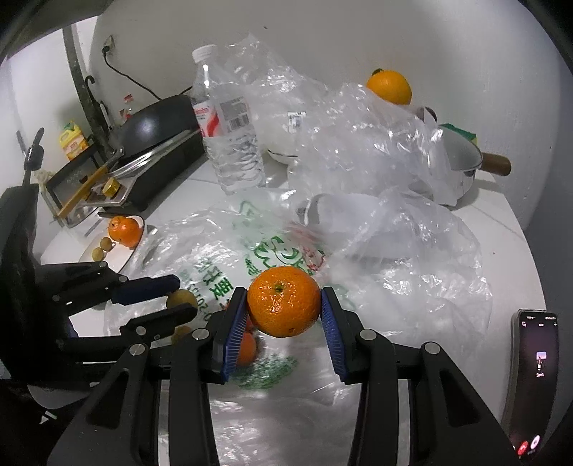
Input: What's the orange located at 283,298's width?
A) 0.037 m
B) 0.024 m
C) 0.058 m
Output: A)
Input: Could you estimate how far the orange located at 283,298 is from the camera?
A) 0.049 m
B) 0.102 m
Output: B)
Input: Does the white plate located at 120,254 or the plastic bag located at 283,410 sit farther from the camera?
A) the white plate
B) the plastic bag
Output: A)
